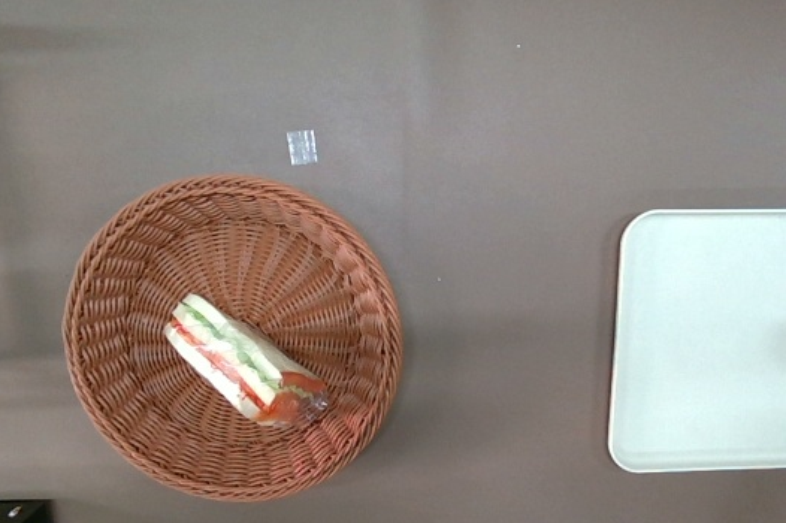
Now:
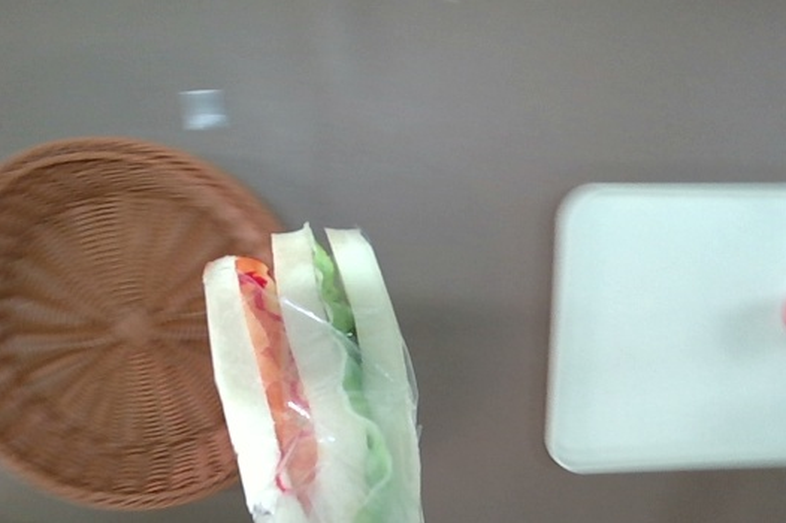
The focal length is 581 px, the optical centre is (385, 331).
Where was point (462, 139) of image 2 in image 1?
[531, 170]
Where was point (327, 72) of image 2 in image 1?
[412, 113]
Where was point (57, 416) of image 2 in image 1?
[171, 417]
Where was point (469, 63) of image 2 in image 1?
[538, 103]
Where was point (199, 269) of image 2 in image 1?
[297, 287]
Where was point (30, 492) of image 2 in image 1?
[143, 485]
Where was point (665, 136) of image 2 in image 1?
[717, 164]
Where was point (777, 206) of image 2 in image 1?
out of view
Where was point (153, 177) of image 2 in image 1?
[262, 207]
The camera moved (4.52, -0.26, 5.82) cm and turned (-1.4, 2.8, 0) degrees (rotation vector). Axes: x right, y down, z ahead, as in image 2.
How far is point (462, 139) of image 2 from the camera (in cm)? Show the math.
In image 1: (531, 170)
Lens distortion: small
Corrected for the turn = (531, 170) rotated by (1.4, -2.8, 0) degrees = (502, 156)
Disparity in x = 502 − 462 = 40 px
Pixels from centre = 502 − 385 = 117 px
Depth = (focal length × move right − pixels from centre × move ahead) ÷ disparity = (581 × 4.52 − 117 × 5.82) ÷ 40 = (2626.12 − 680.94) ÷ 40 = 1945.18 ÷ 40 = 48.6 cm
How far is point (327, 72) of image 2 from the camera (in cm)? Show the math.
In image 1: (412, 113)
Lens distortion: small
Corrected for the turn = (412, 113) rotated by (1.4, -2.8, 0) degrees = (384, 97)
Disparity in x = 384 − 327 = 57 px
Pixels from centre = 384 − 385 = -1 px
Depth = (focal length × move right − pixels from centre × move ahead) ÷ disparity = (581 × 4.52 − (-1) × 5.82) ÷ 57 = (2626.12 − (-5.82)) ÷ 57 = 2631.94 ÷ 57 = 46.2 cm
